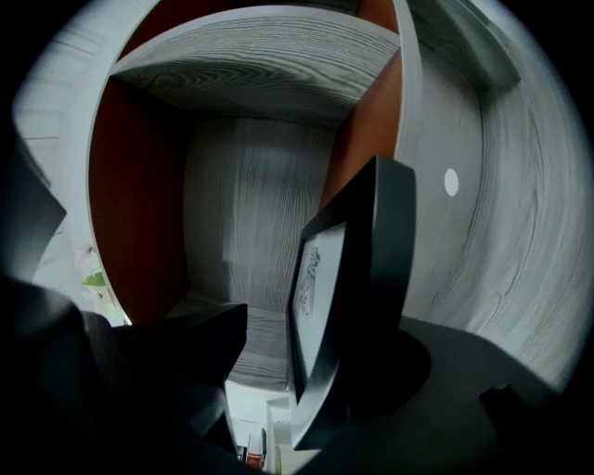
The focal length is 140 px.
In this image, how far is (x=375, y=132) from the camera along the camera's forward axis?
59 millimetres

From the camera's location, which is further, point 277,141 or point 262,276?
point 262,276

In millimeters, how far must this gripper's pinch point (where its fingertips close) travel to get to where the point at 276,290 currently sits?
124

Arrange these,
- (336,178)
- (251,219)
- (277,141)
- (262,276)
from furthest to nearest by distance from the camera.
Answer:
(262,276) → (251,219) → (277,141) → (336,178)

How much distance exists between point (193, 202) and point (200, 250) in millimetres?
78

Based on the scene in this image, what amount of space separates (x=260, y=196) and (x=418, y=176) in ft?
0.764

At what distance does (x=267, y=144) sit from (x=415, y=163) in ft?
0.692

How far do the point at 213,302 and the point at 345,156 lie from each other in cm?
28.8

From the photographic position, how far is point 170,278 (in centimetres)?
16.8

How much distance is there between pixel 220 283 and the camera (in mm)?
219

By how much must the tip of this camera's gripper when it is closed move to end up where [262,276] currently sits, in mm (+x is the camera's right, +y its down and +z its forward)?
(-49, 10, 107)

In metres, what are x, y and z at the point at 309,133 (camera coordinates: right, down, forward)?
(0.015, -0.131, 0.153)

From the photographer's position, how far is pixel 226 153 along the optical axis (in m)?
0.159

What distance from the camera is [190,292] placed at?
0.216m

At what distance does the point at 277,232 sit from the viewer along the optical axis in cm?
19.3

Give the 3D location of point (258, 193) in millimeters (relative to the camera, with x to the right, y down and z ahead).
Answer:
(-52, -57, 177)

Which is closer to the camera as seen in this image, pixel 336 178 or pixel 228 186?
pixel 336 178

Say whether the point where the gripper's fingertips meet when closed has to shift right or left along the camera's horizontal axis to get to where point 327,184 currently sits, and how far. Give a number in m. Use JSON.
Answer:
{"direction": "right", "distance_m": 0.042}

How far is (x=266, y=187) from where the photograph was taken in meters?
0.175

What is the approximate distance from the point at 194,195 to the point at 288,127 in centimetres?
16.2

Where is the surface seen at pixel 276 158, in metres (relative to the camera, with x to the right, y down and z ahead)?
(-0.027, -0.100, 0.163)

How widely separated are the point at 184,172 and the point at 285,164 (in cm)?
15.3

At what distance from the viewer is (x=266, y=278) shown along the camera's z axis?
0.215m

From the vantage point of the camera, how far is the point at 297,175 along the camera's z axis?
17.0 centimetres

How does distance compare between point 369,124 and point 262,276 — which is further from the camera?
point 262,276

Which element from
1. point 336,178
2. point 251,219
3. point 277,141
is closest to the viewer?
point 336,178

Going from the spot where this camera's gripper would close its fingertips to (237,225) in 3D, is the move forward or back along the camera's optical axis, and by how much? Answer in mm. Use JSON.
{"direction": "forward", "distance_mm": 84}
